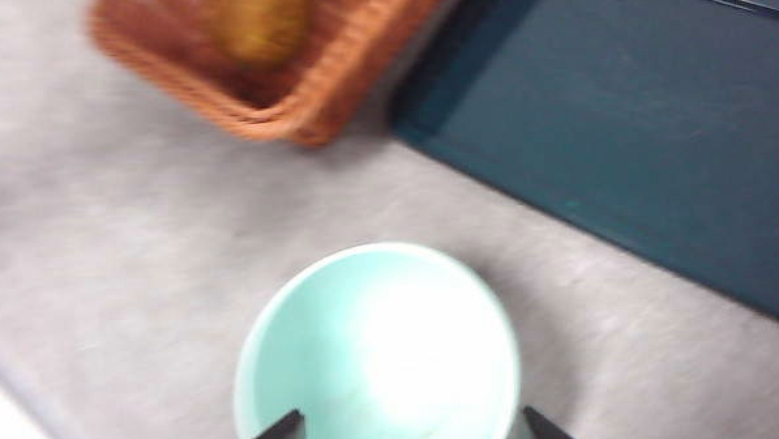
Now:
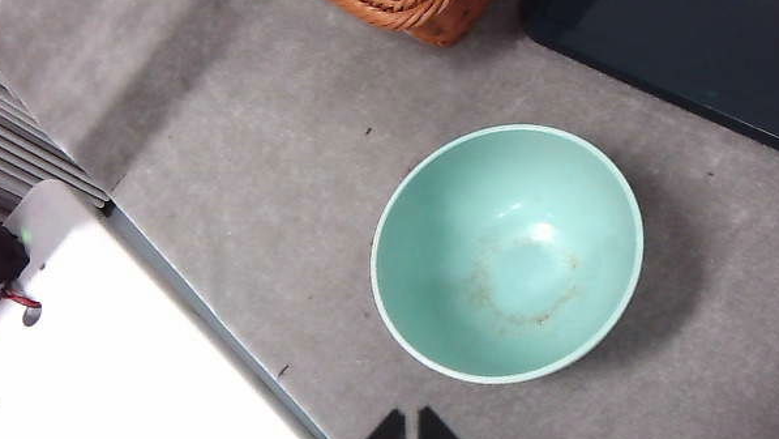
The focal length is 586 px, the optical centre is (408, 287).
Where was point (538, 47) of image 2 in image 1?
[408, 151]
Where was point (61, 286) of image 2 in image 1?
out of view
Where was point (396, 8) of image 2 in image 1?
[258, 119]
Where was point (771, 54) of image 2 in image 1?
[623, 164]
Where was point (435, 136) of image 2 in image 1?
[309, 240]
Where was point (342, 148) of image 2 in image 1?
[212, 252]
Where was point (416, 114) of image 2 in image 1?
[290, 216]
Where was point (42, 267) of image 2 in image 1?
out of view
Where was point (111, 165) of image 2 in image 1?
out of view
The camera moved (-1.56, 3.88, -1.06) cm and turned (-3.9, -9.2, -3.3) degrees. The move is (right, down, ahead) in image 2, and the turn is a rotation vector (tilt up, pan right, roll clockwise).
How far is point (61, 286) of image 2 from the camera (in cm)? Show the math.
Same point in image 1: out of view, so can't triangulate
Depth ~ 43.6 cm
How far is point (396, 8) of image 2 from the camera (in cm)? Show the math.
Same point in image 1: (258, 119)
Lens distortion: small
With the camera's turn undone = (258, 119) rotated by (3.9, 9.2, 3.3) degrees = (364, 74)
Disparity in y = 74 - 8 = 66 px
Pixels from centre = 74 - 287 = -213 px
Depth = (focal length * move down - pixels from centre * move ahead) / disparity = (586 * 3.88 - (-213) * (-1.06)) / 66 = (2273.68 - 225.78) / 66 = 2047.9 / 66 = 31.0 cm
